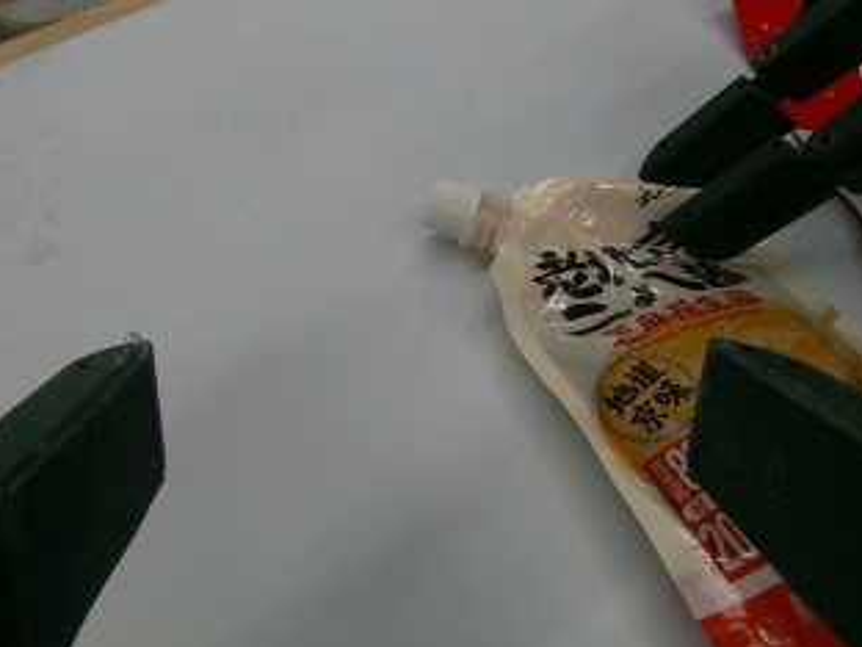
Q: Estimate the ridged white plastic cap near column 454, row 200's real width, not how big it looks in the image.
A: 1.8 cm
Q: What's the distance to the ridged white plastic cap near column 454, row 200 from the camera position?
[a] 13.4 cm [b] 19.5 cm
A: b
